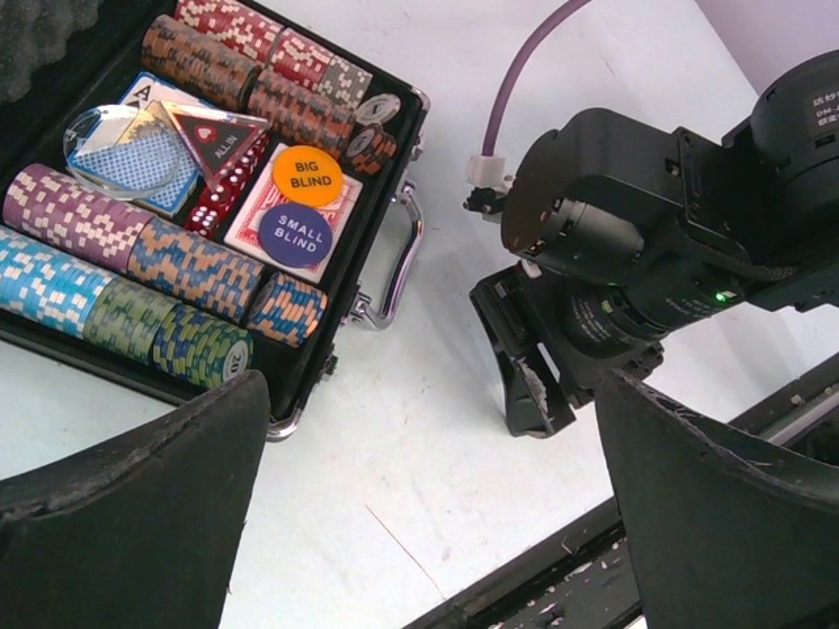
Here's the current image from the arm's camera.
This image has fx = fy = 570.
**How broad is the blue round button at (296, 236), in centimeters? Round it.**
My estimate is 5 centimeters.

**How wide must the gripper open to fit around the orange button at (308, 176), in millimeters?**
Roughly 47 millimeters.

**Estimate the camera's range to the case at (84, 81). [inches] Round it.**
Its depth is about 13 inches.

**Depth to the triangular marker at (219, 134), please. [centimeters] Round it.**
The depth is 37 centimeters.

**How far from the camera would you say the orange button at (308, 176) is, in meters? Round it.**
That's 0.39 meters.

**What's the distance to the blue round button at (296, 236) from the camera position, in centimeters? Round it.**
Somewhere near 37 centimeters.

